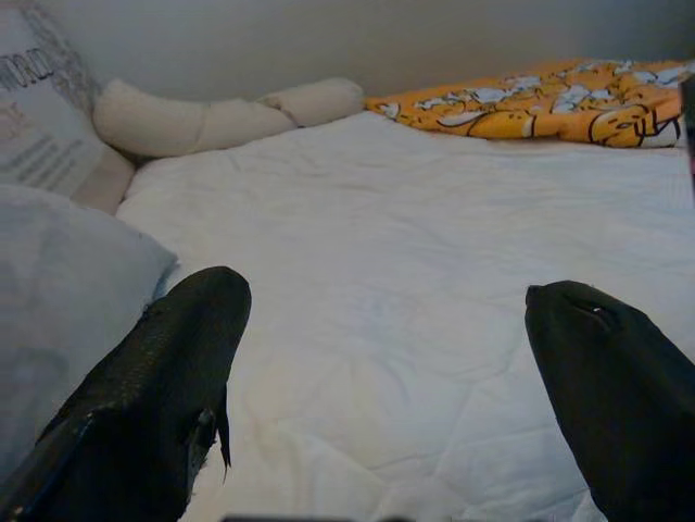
[INFO] real distance pixel (51, 266) to pixel (392, 110): 102.3 cm.
[INFO] real distance pixel (580, 95) to pixel (640, 369): 124.9 cm.
[INFO] real distance pixel (430, 413) to pixel (270, 166): 74.3 cm.
[INFO] camera-to-pixel (51, 266) distance: 38.0 cm.
